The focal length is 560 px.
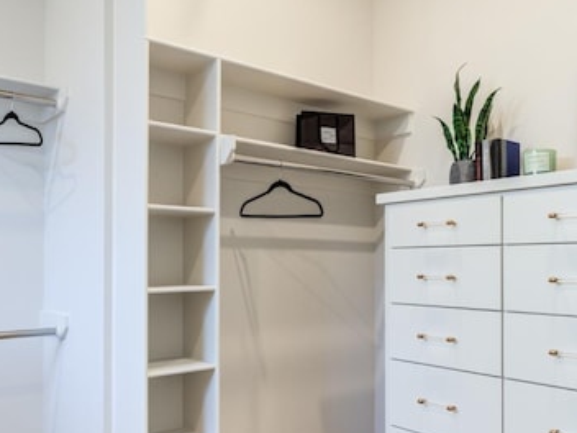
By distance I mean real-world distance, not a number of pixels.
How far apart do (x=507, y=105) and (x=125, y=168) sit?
1.58 m

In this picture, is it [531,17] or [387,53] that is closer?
[531,17]

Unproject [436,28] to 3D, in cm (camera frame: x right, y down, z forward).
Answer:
(72, -90, 274)

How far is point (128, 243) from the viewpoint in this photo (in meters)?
2.03

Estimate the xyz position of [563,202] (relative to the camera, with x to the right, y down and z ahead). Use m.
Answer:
(0.79, -0.04, 1.56)

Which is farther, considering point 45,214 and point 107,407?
point 45,214

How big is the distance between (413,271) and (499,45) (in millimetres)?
1148

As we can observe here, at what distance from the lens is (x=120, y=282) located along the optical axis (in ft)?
6.83

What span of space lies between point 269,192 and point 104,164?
73 cm

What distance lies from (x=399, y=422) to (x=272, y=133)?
1385mm

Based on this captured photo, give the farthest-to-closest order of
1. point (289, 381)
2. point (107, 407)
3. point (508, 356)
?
point (289, 381), point (107, 407), point (508, 356)

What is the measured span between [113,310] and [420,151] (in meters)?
1.61

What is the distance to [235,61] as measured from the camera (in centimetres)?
223

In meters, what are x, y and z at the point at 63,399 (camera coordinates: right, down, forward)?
(-0.97, 0.80, 2.47)

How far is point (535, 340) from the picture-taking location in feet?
5.23

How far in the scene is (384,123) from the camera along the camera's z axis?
2.97 m

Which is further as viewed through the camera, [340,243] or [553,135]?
[340,243]

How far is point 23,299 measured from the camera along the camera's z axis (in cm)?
264

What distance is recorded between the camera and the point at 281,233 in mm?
2614

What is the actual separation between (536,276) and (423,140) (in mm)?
1282

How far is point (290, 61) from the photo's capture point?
8.96 ft

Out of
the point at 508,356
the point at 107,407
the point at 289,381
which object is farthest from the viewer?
the point at 289,381

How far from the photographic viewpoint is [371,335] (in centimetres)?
291
